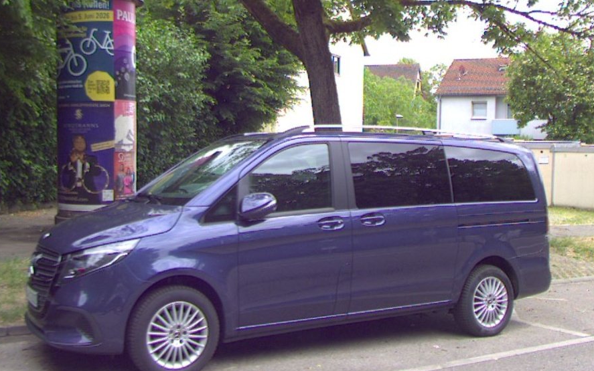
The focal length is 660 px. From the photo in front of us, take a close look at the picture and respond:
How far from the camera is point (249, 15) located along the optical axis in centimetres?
932

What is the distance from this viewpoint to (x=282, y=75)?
21.3 metres

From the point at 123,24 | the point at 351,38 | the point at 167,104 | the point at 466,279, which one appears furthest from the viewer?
the point at 167,104

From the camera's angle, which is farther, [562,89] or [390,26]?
[562,89]

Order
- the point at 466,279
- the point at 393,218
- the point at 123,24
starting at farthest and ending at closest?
the point at 123,24 → the point at 466,279 → the point at 393,218

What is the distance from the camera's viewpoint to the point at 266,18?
30.2 ft

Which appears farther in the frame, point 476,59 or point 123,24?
point 476,59

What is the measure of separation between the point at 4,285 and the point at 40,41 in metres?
5.91

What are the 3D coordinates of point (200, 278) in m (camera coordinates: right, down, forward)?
(-0.72, 0.67, 4.92)

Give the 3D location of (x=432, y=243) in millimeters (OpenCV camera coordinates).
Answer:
(1227, 503, 5983)

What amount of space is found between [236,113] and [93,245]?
17309 mm

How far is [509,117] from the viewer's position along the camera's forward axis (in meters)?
50.0

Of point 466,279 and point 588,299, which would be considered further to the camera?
point 588,299

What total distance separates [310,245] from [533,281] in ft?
9.18

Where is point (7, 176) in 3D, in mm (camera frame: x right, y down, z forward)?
(-5853, -179, 13211)

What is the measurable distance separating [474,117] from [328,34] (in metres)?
42.5

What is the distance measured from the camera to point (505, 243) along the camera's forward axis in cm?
653

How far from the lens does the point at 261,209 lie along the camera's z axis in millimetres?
5109

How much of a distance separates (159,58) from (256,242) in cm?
1226

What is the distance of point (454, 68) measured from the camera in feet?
181

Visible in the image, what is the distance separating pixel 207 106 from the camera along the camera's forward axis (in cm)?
2312

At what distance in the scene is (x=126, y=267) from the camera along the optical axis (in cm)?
467

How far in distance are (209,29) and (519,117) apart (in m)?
24.7
